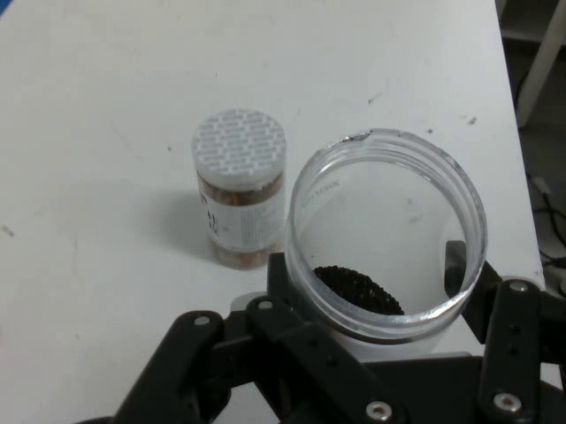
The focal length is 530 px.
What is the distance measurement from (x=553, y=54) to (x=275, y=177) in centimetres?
100.1

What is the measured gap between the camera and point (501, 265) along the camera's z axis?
1.431 ft

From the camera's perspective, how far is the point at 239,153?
0.35 meters

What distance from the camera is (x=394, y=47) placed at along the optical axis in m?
0.61

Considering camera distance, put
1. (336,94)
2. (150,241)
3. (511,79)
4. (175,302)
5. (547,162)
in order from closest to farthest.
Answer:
(175,302)
(150,241)
(336,94)
(547,162)
(511,79)

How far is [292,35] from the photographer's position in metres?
0.62

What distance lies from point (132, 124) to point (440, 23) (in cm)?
37.8

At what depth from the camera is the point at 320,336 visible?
11.8cm

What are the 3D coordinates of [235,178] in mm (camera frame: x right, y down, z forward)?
(-31, -21, 343)

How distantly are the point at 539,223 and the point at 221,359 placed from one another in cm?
113.5

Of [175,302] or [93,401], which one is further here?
[175,302]

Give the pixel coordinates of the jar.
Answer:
(386, 235)

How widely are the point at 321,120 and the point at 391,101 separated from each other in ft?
0.26

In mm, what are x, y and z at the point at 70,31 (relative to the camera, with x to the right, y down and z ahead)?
(-246, -209, 623)

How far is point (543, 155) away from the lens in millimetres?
1238

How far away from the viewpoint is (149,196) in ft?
1.56

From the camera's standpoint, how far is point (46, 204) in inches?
18.50

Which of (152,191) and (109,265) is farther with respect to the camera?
(152,191)
